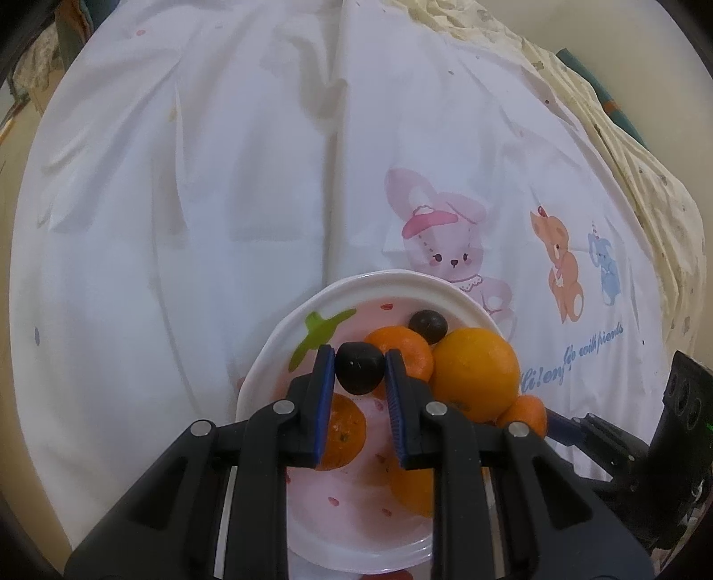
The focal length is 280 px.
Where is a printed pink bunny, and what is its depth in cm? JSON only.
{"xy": [439, 248], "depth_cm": 19.8}
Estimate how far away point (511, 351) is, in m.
0.142
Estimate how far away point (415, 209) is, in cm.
20.2
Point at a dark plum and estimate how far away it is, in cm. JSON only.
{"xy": [359, 367], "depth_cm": 11.2}
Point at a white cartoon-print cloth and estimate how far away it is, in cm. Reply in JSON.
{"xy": [223, 200], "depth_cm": 14.3}
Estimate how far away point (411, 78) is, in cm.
24.9
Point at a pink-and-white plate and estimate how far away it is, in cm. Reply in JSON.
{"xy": [285, 339], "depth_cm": 13.0}
